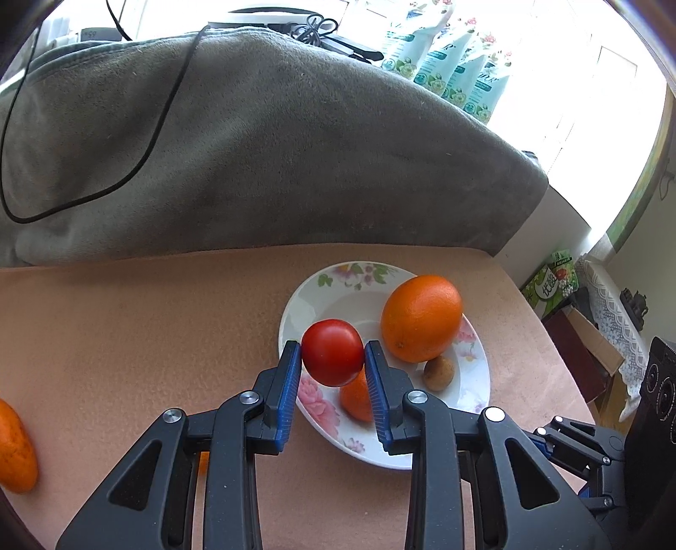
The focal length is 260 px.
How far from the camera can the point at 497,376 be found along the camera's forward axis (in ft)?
0.733

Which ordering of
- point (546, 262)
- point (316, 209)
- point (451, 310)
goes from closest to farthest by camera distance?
point (451, 310) < point (316, 209) < point (546, 262)

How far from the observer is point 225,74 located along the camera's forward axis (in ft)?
0.374

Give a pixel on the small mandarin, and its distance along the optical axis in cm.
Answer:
[355,396], 14.8 cm

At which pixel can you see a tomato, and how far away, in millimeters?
(332,352), 110 millimeters

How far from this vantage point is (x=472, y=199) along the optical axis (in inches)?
10.95

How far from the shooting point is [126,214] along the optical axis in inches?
5.55

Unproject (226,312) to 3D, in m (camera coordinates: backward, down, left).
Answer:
(-0.190, 0.024, 0.084)

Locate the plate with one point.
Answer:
(385, 460)

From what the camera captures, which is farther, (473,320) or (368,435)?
(473,320)

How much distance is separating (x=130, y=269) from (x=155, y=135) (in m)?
0.125

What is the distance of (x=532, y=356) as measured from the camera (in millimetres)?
262

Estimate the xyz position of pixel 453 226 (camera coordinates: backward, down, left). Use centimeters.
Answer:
(-31.3, -7.2, -16.0)

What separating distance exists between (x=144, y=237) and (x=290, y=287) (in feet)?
0.436

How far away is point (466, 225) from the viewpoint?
31.8cm

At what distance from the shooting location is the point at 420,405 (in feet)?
0.240

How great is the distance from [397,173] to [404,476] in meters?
0.245

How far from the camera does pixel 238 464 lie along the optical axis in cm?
4.9

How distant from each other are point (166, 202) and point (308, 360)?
0.470 feet

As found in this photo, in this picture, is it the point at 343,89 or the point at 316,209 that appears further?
the point at 316,209
